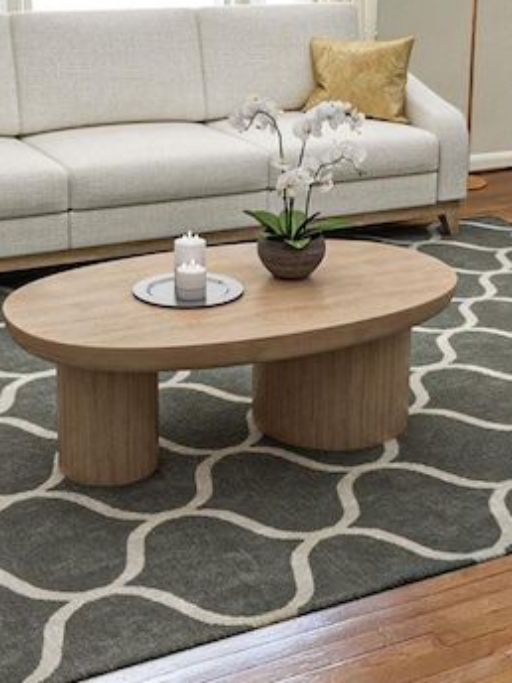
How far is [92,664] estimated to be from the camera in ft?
8.52

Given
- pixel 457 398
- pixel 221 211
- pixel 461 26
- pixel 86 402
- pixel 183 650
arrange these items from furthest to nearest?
pixel 461 26 > pixel 221 211 > pixel 457 398 > pixel 86 402 > pixel 183 650

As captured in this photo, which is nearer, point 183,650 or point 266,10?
point 183,650

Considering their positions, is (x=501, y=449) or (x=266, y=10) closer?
(x=501, y=449)

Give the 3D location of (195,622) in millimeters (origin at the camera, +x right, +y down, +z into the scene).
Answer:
(-122, 564, 2732)

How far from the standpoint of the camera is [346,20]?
5742mm

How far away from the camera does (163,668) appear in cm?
260

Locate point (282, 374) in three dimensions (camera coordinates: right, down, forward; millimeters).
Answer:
(72, 83, 3486)

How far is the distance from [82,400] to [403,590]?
91 centimetres

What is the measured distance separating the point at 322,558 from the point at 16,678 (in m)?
0.75

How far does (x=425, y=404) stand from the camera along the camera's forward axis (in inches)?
150

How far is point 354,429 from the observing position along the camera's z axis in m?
3.49

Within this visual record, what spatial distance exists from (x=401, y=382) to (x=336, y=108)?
77 cm

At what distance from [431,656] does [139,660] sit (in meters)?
0.57

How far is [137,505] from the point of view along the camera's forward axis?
3.20 meters

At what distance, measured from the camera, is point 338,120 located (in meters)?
3.37

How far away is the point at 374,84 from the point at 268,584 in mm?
3120

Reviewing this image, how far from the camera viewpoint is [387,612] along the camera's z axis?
278cm

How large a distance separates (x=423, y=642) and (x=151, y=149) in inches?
106

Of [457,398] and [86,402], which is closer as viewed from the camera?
[86,402]

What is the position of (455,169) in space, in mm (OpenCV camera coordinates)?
(851, -731, 5435)

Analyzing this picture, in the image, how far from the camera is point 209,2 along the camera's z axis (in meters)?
5.90

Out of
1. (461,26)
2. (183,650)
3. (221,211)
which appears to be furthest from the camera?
(461,26)
